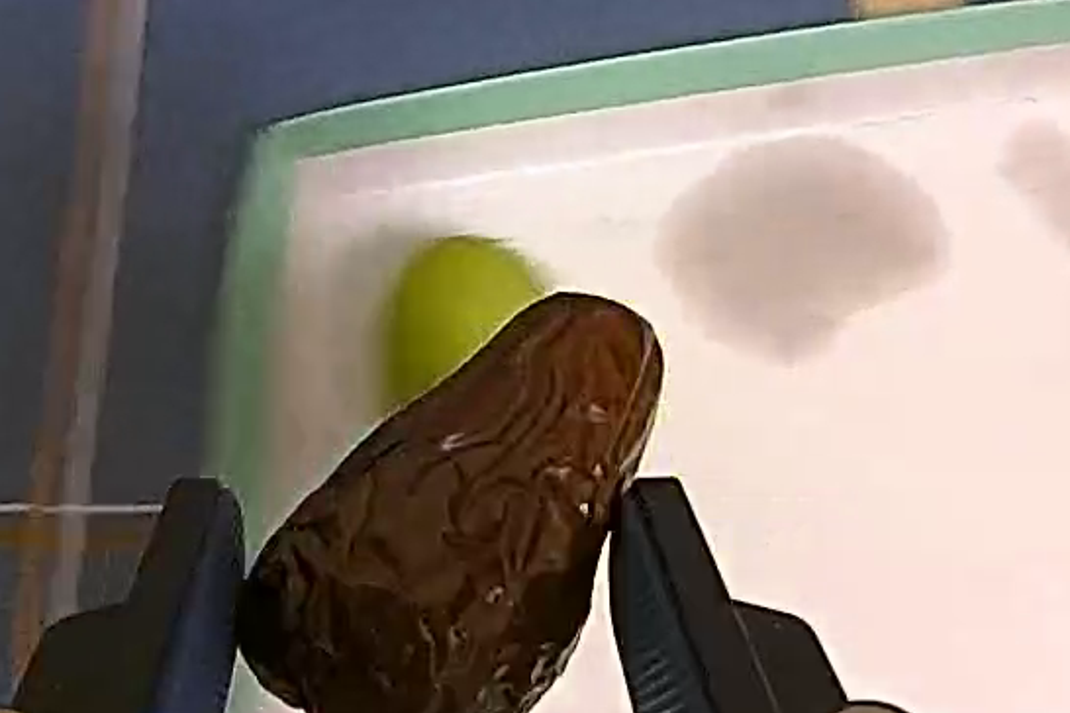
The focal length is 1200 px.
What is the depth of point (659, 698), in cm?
9.5
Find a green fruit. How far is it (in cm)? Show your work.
Pixel: (451, 310)
Endpoints: (381, 351), (510, 245)
Span in the image = sqrt((510 - 381)^2 + (351 - 245)^2) = 167 px
True span: about 3.2 cm
Depth = focal length * true span / span in the image = 1200 * 3.2 / 167 = 23.0 cm
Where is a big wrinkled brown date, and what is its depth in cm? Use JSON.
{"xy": [451, 555], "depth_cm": 10.9}
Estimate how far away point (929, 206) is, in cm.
24.1
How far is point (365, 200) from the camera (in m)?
0.281
